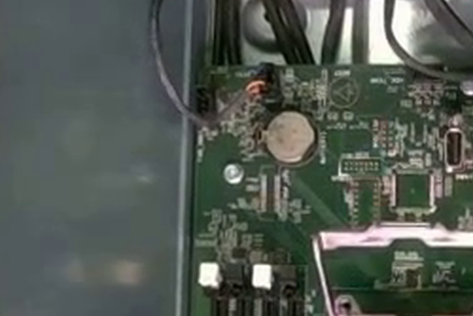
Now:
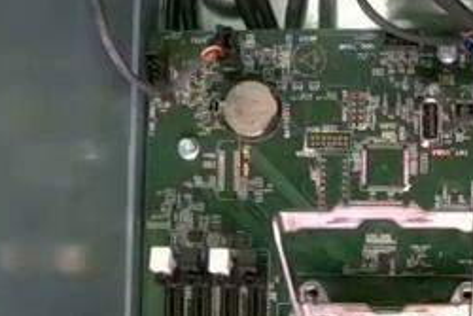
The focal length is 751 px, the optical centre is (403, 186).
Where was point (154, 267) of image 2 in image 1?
[202, 281]
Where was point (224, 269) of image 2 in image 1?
[266, 283]
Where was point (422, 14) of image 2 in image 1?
[446, 50]
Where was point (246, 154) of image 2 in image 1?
[286, 178]
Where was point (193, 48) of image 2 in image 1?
[238, 81]
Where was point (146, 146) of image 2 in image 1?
[195, 171]
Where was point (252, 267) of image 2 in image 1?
[292, 282]
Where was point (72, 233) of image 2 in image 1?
[134, 249]
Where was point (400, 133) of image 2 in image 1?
[426, 159]
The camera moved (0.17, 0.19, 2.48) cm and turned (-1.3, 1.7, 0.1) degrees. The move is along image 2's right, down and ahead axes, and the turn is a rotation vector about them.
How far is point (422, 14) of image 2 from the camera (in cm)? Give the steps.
Match in image 1: (446, 50)
Lens distortion: small
Corrected for the turn = (446, 50) rotated by (1.3, -1.7, -0.1) degrees = (424, 32)
Parallax in y = 32 − 14 = 18 px
Pixels from centre = 32 − 186 = -154 px
Depth = (focal length × move down − pixels from centre × move ahead) / parallax = (751 × 0.19 − (-154) × 2.48) / 18 = (142.69 − (-381.92)) / 18 = 524.61 / 18 = 29.1 cm
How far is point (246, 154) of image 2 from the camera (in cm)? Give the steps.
Match in image 1: (286, 178)
Lens distortion: small
Corrected for the turn = (286, 178) rotated by (1.3, -1.7, -0.1) degrees = (263, 161)
Parallax in x = 263 − 246 = 17 px
Pixels from centre = 263 − 403 = -140 px
Depth = (focal length × move right − pixels from centre × move ahead) / parallax = (751 × 0.17 − (-140) × 2.48) / 17 = (127.67 − (-347.2)) / 17 = 474.87 / 17 = 27.9 cm
